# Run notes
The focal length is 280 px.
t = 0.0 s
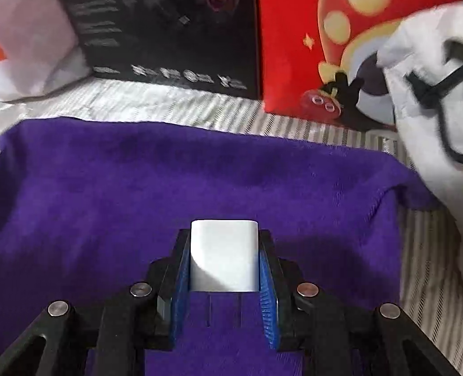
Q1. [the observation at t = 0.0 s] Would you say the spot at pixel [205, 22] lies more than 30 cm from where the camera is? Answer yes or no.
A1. No

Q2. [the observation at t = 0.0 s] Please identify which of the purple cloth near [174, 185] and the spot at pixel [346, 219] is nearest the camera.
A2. The spot at pixel [346, 219]

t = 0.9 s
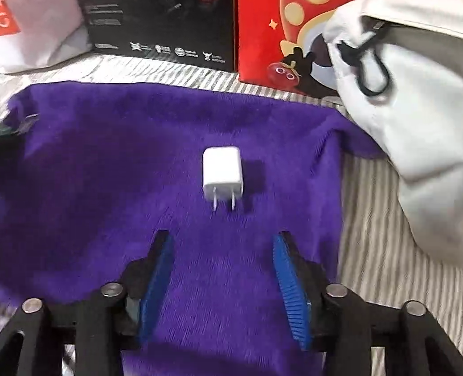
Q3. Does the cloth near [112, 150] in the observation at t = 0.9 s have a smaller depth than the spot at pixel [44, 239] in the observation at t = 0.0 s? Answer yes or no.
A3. No

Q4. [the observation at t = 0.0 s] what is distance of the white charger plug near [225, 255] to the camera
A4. 10.1 cm

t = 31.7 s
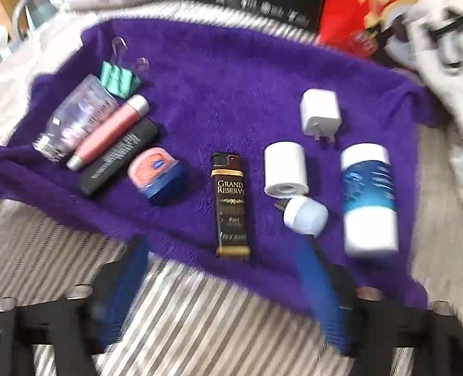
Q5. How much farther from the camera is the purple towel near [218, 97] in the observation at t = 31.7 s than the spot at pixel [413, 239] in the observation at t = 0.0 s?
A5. 7.8 cm

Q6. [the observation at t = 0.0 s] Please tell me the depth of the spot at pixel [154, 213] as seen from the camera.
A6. 18.5 cm

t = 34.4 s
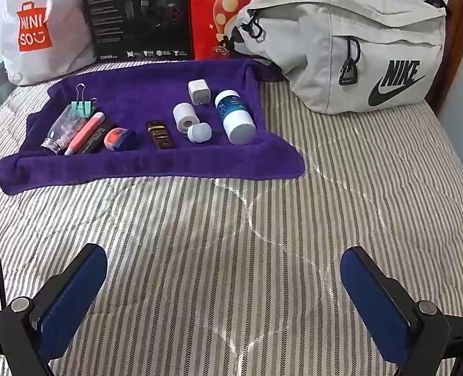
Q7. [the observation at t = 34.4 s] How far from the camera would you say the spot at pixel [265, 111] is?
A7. 38.8 cm

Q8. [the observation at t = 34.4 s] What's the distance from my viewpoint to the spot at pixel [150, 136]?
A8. 34.8 cm

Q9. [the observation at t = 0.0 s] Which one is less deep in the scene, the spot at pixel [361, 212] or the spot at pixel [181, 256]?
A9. The spot at pixel [181, 256]

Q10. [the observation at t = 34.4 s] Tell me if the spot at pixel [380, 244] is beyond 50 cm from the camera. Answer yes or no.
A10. No

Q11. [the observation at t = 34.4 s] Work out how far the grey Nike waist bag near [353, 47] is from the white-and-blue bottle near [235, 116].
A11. 18.3 cm

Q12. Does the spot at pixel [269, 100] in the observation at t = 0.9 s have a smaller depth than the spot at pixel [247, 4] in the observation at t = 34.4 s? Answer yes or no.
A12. Yes

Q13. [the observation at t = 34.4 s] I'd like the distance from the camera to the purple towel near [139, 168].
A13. 30.0 cm

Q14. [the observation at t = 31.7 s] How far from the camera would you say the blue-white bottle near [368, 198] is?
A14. 16.2 cm

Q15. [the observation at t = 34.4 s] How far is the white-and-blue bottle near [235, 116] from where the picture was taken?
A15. 32.0 cm

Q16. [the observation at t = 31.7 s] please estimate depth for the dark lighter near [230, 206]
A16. 18.4 cm

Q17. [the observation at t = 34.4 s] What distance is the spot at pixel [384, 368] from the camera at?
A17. 18.1 cm

